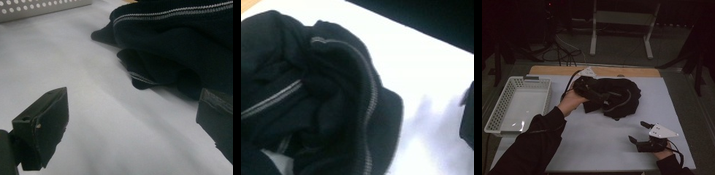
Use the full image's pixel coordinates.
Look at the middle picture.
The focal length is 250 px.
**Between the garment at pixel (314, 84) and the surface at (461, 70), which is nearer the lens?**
The garment at pixel (314, 84).

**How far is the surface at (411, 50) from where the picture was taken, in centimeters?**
45.5 cm.

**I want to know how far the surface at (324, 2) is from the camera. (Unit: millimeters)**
485 mm.

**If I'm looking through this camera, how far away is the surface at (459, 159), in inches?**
13.3 in.

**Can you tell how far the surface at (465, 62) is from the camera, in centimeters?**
47.3 cm.

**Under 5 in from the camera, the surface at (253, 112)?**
No.

